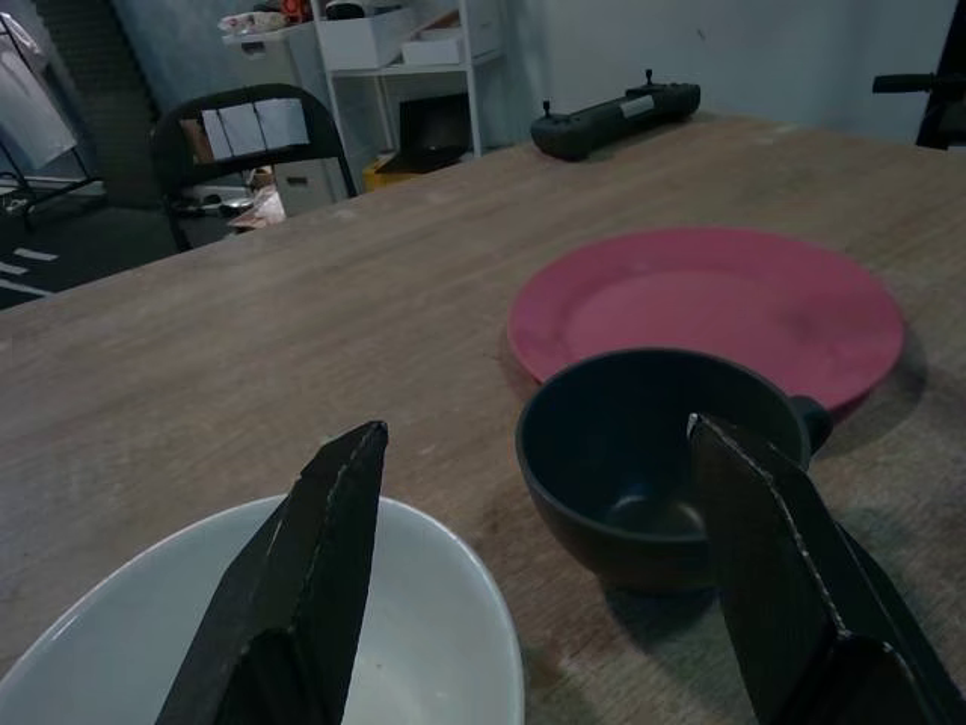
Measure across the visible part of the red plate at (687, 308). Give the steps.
Real size ~ 21.3 cm
Endpoints: (521, 292), (902, 330)
Apparent size = sqrt((902 - 521)**2 + (330 - 292)**2) = 383 px
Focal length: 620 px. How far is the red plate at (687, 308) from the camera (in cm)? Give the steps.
Distance from the camera = focal length * real size / apparent size = 620 * 21.3 / 383 = 34.5 cm
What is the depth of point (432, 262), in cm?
50.7
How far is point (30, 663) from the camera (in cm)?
18.6
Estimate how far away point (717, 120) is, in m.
0.73
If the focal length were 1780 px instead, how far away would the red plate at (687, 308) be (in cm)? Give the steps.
Distance from the camera = focal length * real size / apparent size = 1780 * 21.3 / 383 = 99.0 cm
